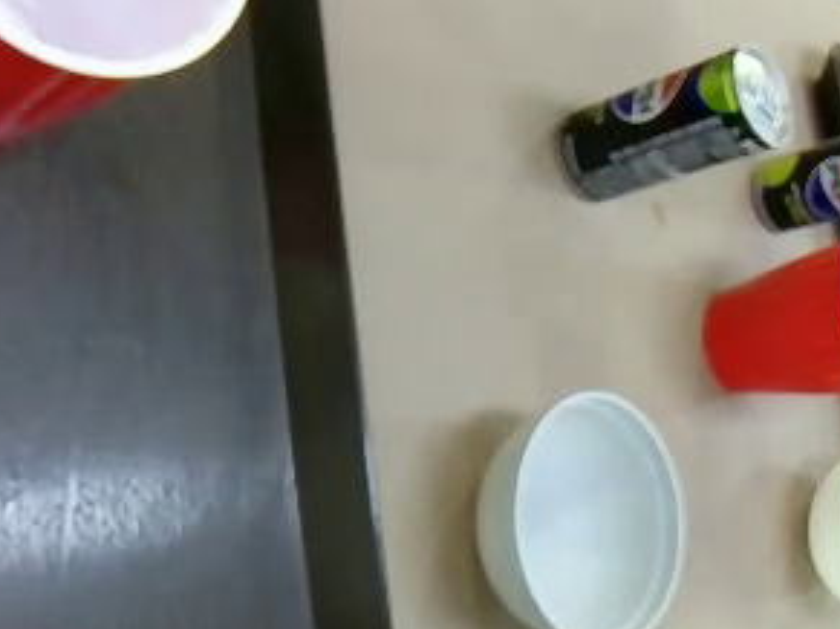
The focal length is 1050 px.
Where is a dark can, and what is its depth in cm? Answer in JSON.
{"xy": [714, 111], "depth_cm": 46.2}
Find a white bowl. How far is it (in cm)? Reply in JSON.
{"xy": [581, 520], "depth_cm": 48.8}
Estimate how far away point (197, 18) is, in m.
0.272
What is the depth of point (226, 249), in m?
0.387
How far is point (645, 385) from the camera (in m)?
0.557
